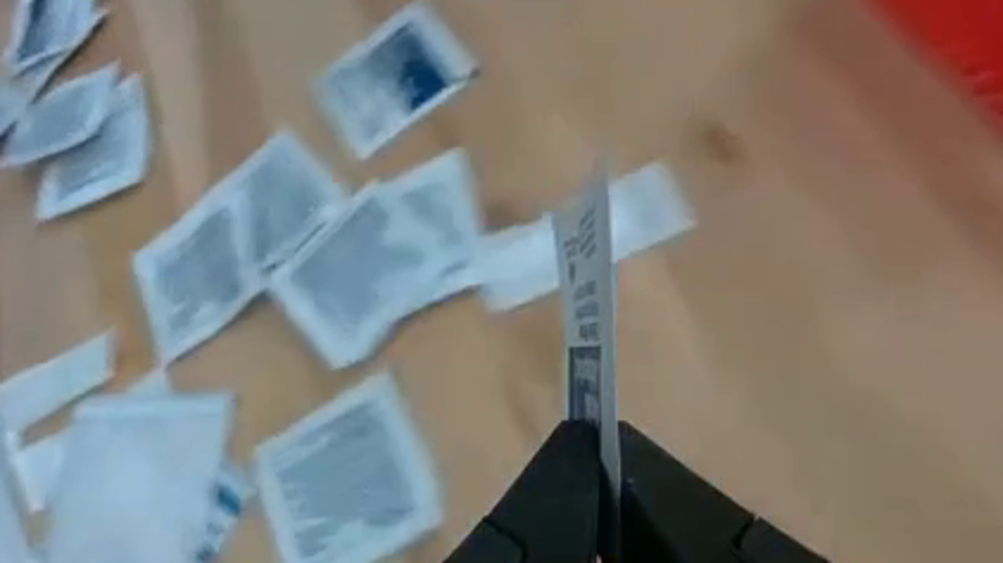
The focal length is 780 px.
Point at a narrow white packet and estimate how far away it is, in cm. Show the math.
Location: (348, 485)
Endpoints: (272, 527), (421, 443)
Size in the image = sqrt((421 - 272)**2 + (527 - 443)**2) = 171 px
Actual size ~ 5.0 cm
Distance from the camera = focal length * actual size / size in the image = 780 * 5.0 / 171 = 22.8 cm
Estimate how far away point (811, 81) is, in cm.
21.5
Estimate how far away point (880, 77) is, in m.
0.209
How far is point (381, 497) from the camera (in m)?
0.211
